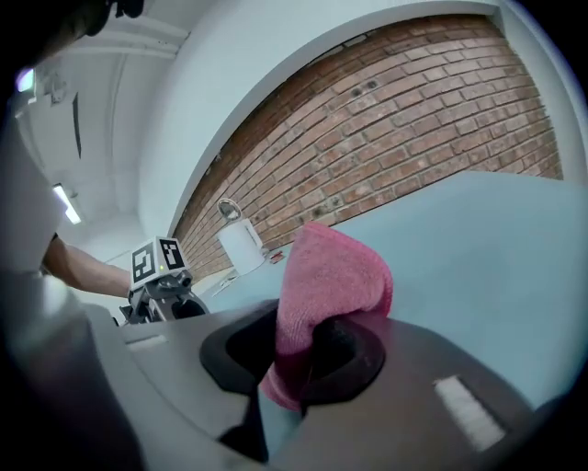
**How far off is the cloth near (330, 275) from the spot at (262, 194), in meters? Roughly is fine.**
About 0.68 m, straight-line.

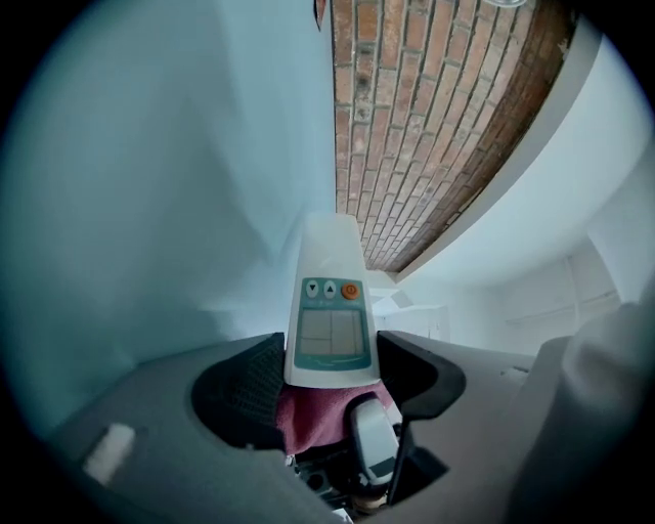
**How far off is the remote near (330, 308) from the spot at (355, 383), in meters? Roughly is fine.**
About 0.05 m, straight-line.

